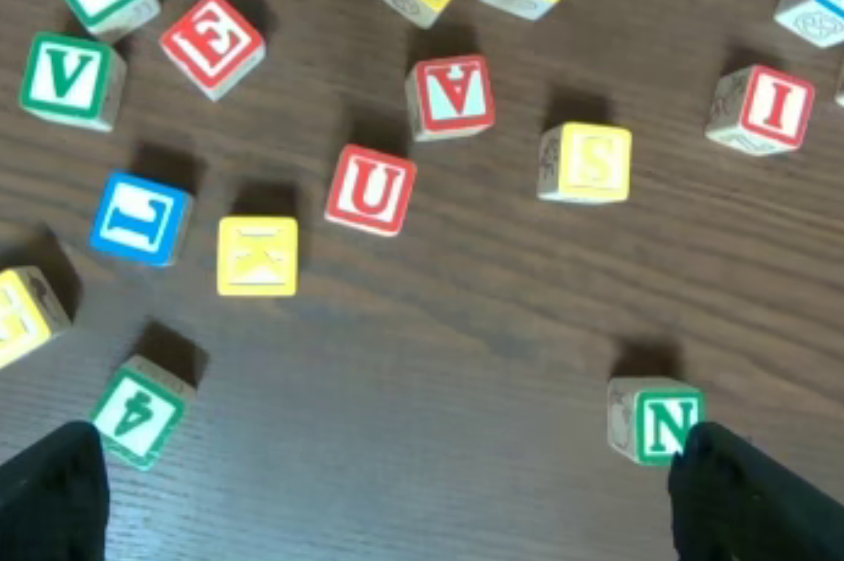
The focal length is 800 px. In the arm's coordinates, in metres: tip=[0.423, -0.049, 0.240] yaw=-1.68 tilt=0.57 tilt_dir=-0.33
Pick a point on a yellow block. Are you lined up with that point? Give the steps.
Yellow block: pixel (257, 250)
Going straight down, the gripper lands at: (298, 324)
Gap right in the picture ≈ -0.017 m
Gap up in the picture ≈ 0.030 m
Picture right, in the arm's axes = (cos(yaw), sin(yaw)) = (cos(-1.68), sin(-1.68)) = (-0.109, -0.994)
Picture up, in the arm's axes = (-sin(yaw), cos(yaw)) = (0.994, -0.109)
Move = gap right × picture right + gap up × picture up = -0.017 × (-0.109, -0.994) + 0.030 × (0.994, -0.109) = (0.032, 0.014) m
Target = tip + move = (0.423, -0.049) + (0.032, 0.014) = (0.455, -0.035) m
Length of the move = √(0.032² + 0.014²) = 0.035 m
Lined up (within 0.02 m)? 0.035 ≥ 0.02, so no
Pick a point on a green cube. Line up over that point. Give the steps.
Green cube: pixel (71, 89)
Going straight down, the gripper lands at: (298, 324)
Gap right in the picture ≈ -0.089 m
Gap up in the picture ≈ 0.091 m
Picture right, in the arm's axes = (cos(yaw), sin(yaw)) = (cos(-1.68), sin(-1.68)) = (-0.109, -0.994)
Picture up, in the arm's axes = (-sin(yaw), cos(yaw)) = (0.994, -0.109)
Move = gap right × picture right + gap up × picture up = -0.089 × (-0.109, -0.994) + 0.091 × (0.994, -0.109) = (0.100, 0.079) m
Target = tip + move = (0.423, -0.049) + (0.100, 0.079) = (0.523, 0.030) m
Length of the move = √(0.100² + 0.079²) = 0.127 m
Lined up to begin with (within 0.02 m)? 0.127 ≥ 0.02, so no
